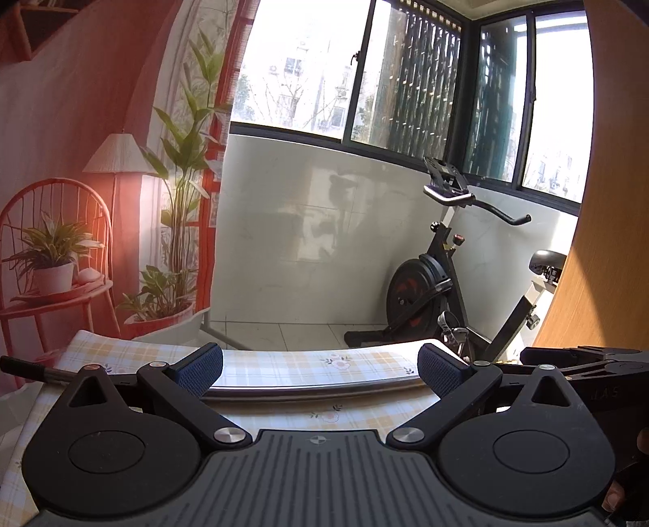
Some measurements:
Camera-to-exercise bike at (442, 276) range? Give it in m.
1.29m

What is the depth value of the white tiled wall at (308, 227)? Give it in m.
1.54m

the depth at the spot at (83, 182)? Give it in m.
0.64m

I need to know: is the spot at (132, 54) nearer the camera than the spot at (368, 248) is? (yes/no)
yes

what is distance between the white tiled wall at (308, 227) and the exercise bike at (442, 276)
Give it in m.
0.70m

